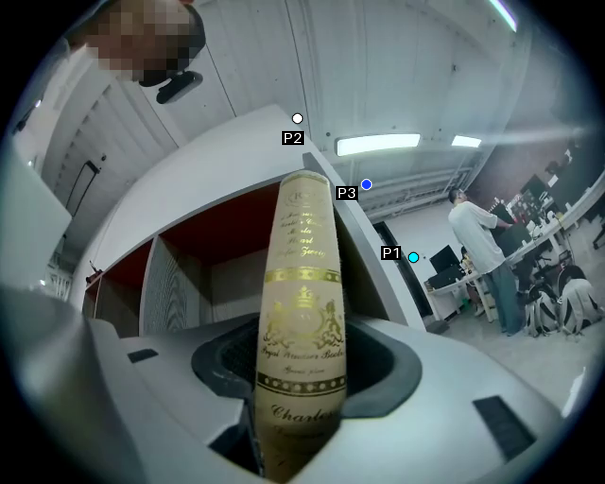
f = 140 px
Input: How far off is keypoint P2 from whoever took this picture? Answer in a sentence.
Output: I'd estimate 4.2 feet.
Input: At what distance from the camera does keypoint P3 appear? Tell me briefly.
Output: Roughly 7.5 feet from the viewpoint.
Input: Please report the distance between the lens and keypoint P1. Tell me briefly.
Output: 9.3 feet or so.
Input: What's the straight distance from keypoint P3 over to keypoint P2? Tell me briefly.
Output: Approximately 5.2 feet.
